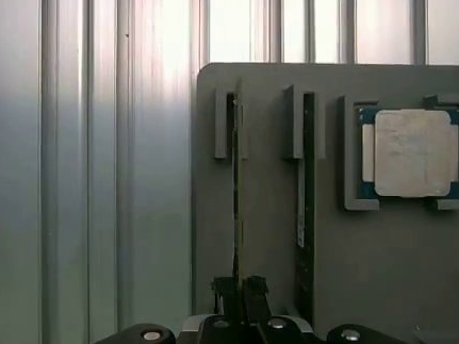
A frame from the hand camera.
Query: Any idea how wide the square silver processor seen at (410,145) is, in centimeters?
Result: 4.8
